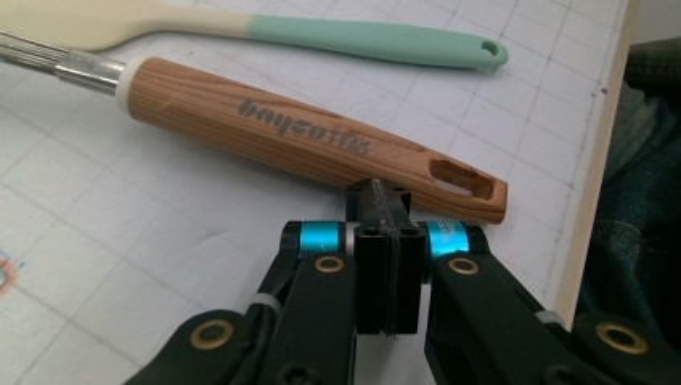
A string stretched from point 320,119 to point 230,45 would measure 2.3 in.
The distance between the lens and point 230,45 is 5.3 in.
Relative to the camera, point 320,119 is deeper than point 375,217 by 1.2 in.
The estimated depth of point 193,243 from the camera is 4.1 in.
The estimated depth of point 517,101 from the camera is 5.6 in.
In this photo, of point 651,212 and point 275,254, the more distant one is point 651,212.
